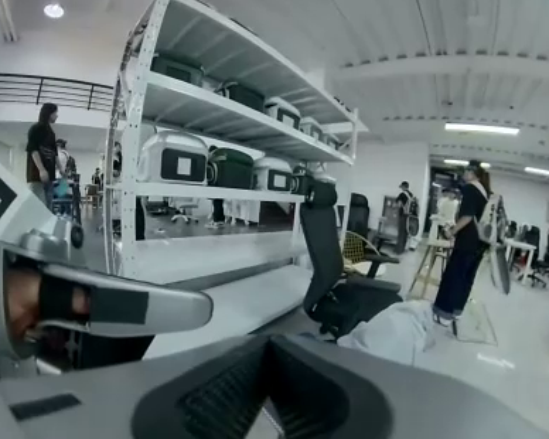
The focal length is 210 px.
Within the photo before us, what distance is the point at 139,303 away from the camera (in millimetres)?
100

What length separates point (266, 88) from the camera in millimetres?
1521

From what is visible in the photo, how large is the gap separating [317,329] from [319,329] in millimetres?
12

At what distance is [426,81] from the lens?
235.8 cm

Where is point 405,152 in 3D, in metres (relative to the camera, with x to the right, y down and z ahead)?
(3.132, -1.625, 4.564)

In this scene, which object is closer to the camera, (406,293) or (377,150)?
(406,293)

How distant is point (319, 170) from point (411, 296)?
5.943ft

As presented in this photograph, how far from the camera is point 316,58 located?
7.502 ft

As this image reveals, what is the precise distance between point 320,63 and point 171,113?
2108mm

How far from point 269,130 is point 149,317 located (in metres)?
1.361

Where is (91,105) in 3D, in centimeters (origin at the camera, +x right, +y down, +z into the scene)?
(-504.0, -318.5, 443.0)

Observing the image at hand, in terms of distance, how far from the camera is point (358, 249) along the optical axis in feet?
6.719

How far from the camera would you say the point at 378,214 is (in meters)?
5.123

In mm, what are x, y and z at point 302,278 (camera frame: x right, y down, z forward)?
(288, 611, 2166)

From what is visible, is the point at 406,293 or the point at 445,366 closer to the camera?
the point at 445,366

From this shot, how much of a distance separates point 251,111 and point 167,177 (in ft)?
1.729

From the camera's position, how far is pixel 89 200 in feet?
14.847

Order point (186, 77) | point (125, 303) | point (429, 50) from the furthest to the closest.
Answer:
1. point (429, 50)
2. point (186, 77)
3. point (125, 303)

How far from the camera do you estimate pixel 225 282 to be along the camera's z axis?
186.6 cm

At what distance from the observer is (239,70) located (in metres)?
1.259

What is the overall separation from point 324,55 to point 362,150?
11.233ft

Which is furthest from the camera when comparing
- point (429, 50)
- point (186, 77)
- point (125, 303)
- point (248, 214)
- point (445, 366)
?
point (248, 214)

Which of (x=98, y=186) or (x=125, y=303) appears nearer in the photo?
(x=125, y=303)
